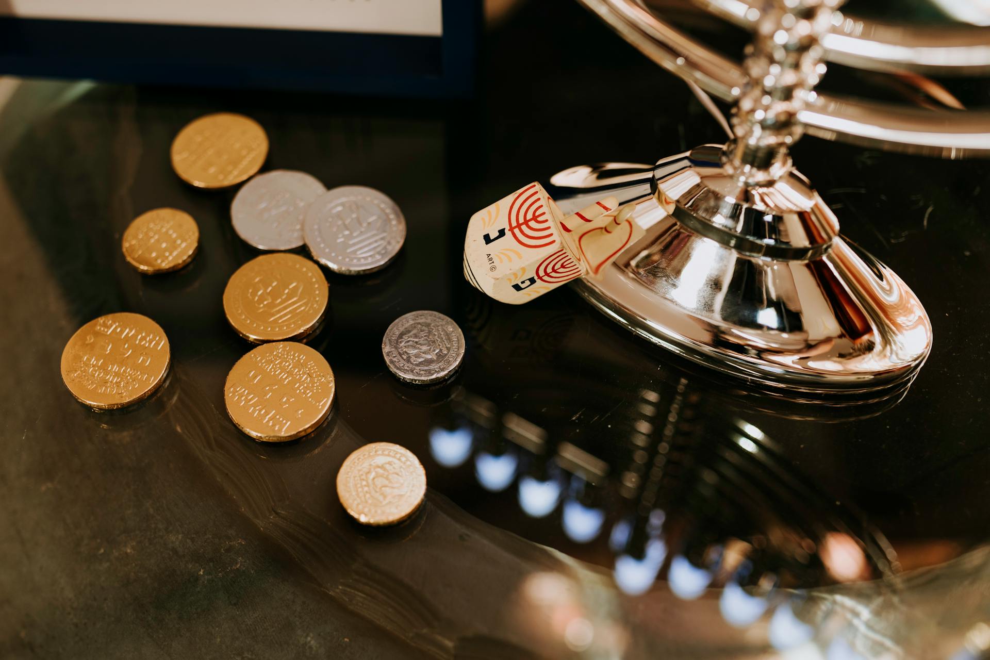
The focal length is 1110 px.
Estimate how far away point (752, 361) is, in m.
0.377
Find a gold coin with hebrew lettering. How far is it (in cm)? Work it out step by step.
Pixel: (279, 391)
Endpoints: (227, 410), (333, 373)
Apparent size = sqrt((333 - 227)^2 + (410 - 373)^2) = 112 px
True size: about 3.8 cm
Distance from the camera = focal length * true size / apparent size = 1110 * 3.8 / 112 = 37.7 cm
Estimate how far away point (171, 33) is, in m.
0.462
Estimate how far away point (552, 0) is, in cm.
51.3
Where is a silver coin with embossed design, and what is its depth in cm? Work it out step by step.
Pixel: (353, 230)
Endpoints: (303, 227), (405, 232)
Apparent size = sqrt((405 - 303)^2 + (232 - 227)^2) = 102 px
True size: about 3.8 cm
Distance from the camera = focal length * true size / apparent size = 1110 * 3.8 / 102 = 41.4 cm
